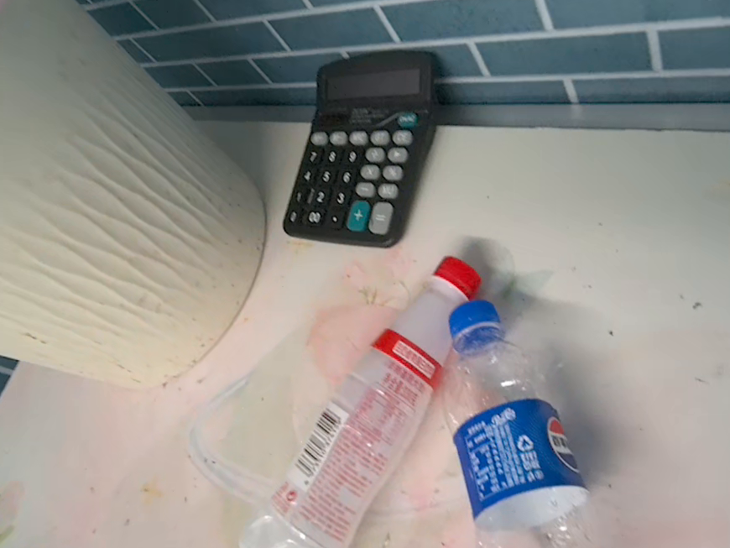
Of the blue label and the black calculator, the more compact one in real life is the blue label.
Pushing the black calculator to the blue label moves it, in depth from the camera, closer
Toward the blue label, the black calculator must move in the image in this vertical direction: down.
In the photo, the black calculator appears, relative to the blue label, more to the left.
